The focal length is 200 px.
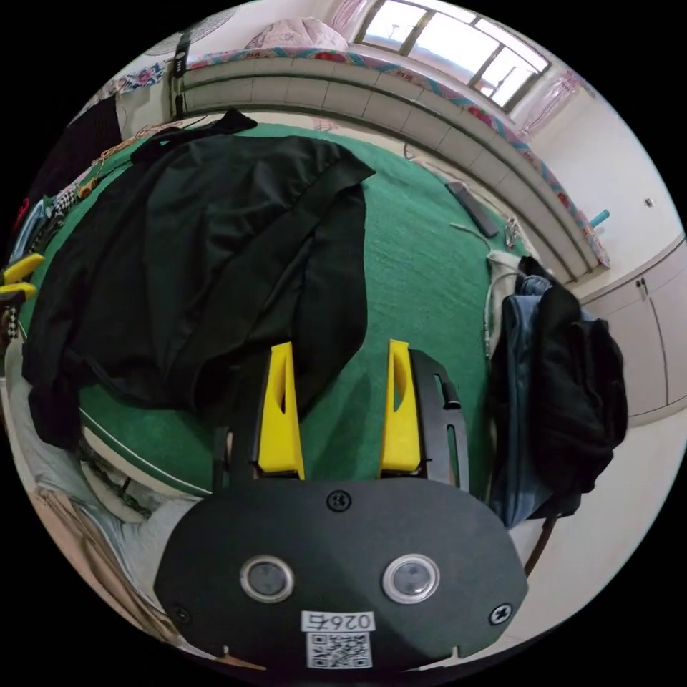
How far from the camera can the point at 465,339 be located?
0.265 metres

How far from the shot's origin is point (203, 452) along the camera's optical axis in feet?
0.515

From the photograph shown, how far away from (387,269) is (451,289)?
116mm

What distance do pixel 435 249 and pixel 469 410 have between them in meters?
0.262

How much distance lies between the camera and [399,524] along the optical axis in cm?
3.8

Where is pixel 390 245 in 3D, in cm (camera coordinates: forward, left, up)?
(27.0, -6.7, 14.9)

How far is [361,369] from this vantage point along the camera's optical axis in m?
0.211

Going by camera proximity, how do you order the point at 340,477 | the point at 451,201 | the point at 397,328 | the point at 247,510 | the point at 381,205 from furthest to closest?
the point at 451,201
the point at 381,205
the point at 397,328
the point at 340,477
the point at 247,510

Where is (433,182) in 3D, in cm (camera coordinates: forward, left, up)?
(37.4, -22.3, 41.4)

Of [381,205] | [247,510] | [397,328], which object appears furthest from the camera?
[381,205]

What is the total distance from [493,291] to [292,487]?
415 millimetres

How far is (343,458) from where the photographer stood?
184 millimetres

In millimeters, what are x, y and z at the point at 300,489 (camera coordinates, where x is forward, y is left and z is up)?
(47, 12, -39)

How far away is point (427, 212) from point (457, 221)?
90 mm

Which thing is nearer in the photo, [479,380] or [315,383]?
[315,383]

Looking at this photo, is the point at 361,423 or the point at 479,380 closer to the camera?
the point at 361,423

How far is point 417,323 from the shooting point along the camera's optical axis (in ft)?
0.808

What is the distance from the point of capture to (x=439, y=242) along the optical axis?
0.309 metres

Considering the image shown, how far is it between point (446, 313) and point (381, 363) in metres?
0.135

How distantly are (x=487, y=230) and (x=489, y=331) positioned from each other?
0.310m

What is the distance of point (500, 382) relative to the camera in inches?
9.31

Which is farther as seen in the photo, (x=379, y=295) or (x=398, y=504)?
(x=379, y=295)

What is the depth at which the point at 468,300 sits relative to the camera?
0.947ft
